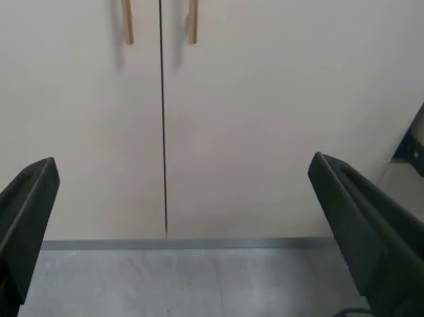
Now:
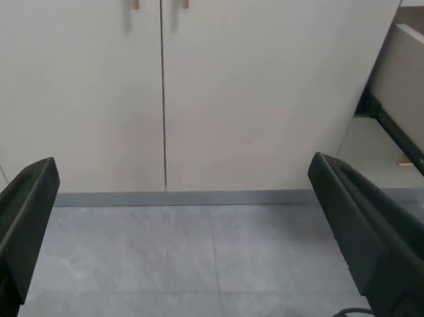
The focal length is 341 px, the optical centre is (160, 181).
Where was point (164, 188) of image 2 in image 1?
[165, 236]
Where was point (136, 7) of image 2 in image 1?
[130, 42]
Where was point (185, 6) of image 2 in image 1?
[193, 42]
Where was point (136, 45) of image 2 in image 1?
[131, 84]
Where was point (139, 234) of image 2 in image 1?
[137, 285]
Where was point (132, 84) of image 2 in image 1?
[126, 127]
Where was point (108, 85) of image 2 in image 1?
[97, 128]
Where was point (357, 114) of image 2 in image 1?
[396, 158]
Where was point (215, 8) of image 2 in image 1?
[229, 41]
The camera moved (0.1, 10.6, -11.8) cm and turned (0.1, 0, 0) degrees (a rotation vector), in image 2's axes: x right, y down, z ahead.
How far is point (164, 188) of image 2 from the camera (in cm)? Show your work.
In image 1: (165, 236)
Lens distortion: small
Corrected for the turn = (165, 236) rotated by (-0.1, 0, 0) degrees = (165, 237)
Disparity in y = 237 - 188 = 49 px
Pixels from centre = 237 - 181 = 56 px
Depth = (focal length * move down - pixels from centre * move ahead) / disparity = (341 * 10.6 - 56 * (-11.8)) / 49 = (3614.6 - (-660.8)) / 49 = 4275.4 / 49 = 87.3 cm
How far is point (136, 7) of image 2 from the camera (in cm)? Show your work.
In image 1: (130, 42)
Lens distortion: small
Corrected for the turn = (130, 42) rotated by (-0.1, 0, 0) degrees = (130, 43)
Disparity in y = 43 - 7 = 36 px
Pixels from centre = 43 - 181 = -138 px
Depth = (focal length * move down - pixels from centre * move ahead) / disparity = (341 * 10.6 - (-138) * (-11.8)) / 36 = (3614.6 - 1628.4) / 36 = 1986.2 / 36 = 55.2 cm
